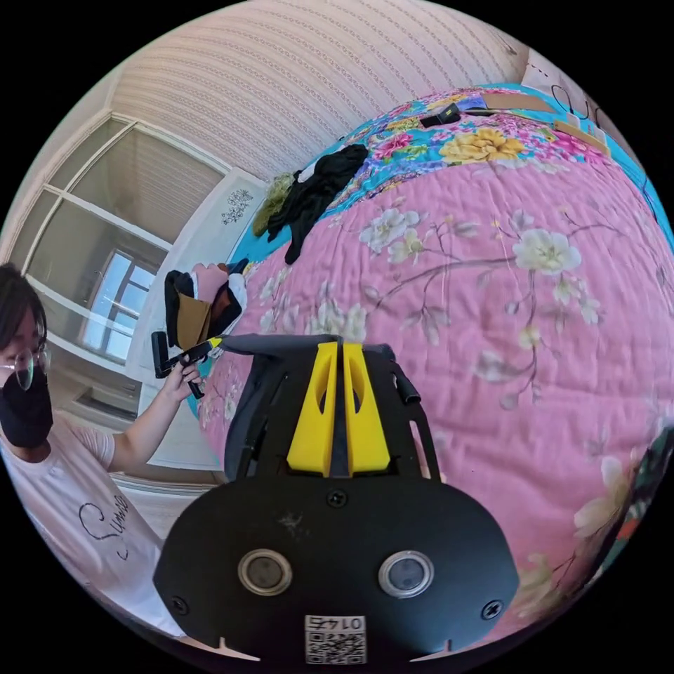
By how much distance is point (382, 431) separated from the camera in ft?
0.221

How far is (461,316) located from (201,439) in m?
1.793

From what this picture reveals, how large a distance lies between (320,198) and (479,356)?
0.642 metres

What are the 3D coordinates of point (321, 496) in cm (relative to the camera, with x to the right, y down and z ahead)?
(-0.5, 4.2, 4.4)

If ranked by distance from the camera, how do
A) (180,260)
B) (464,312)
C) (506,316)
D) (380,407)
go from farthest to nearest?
(180,260), (464,312), (506,316), (380,407)

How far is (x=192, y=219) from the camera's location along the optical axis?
39.45 inches

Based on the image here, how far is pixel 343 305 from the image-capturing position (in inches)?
13.10

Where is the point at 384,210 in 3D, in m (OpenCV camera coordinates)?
(0.093, -0.270, 0.339)

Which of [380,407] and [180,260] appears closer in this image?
[380,407]

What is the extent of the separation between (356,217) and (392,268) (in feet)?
0.707

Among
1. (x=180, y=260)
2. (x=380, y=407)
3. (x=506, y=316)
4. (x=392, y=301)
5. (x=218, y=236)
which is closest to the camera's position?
(x=380, y=407)

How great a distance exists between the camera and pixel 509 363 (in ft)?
0.490

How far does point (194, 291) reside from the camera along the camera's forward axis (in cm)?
54.3

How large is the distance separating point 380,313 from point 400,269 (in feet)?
0.241

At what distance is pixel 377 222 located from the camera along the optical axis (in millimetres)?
338

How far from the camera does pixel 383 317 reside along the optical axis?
0.882 feet

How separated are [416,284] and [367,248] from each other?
13.8 centimetres

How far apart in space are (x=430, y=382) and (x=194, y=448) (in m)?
1.773

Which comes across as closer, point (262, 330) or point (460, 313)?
point (460, 313)

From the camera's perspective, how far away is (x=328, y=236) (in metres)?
0.440

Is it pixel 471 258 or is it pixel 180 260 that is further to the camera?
pixel 180 260

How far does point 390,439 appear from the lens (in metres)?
0.065

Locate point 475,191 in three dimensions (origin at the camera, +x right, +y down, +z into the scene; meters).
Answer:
(0.221, -0.246, 0.211)
